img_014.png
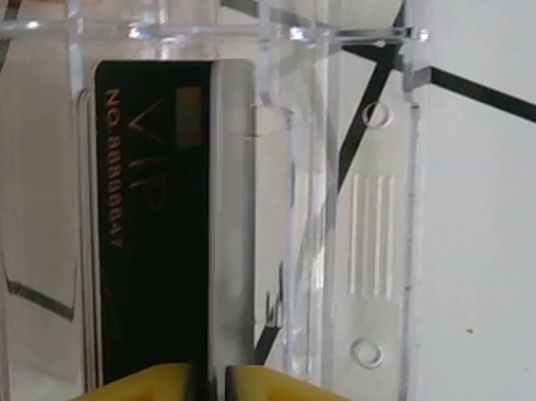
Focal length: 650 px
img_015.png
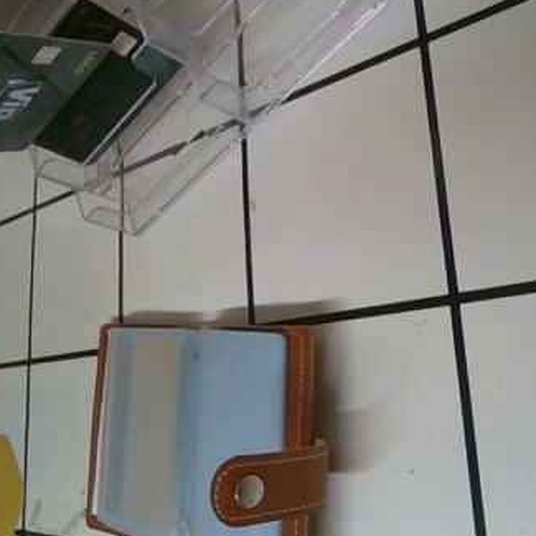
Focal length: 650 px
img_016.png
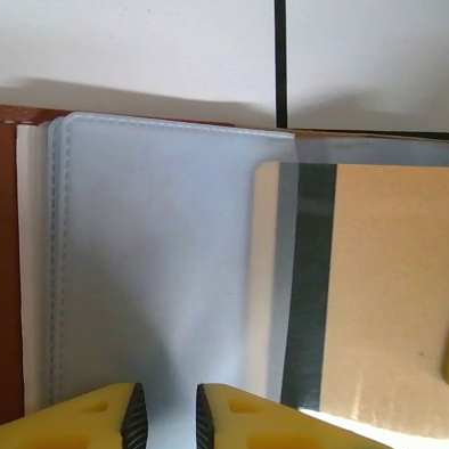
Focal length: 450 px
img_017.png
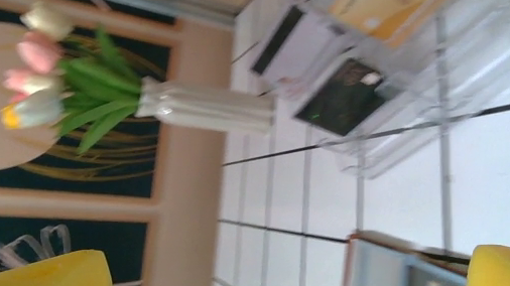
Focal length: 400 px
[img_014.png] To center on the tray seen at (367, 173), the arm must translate right.
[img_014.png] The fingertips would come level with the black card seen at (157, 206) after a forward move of 23mm.
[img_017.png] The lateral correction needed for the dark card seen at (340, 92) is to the right.
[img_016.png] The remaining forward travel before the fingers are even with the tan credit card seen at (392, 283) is 16mm.
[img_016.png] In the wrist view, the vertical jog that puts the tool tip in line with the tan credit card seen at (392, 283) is 20mm up.
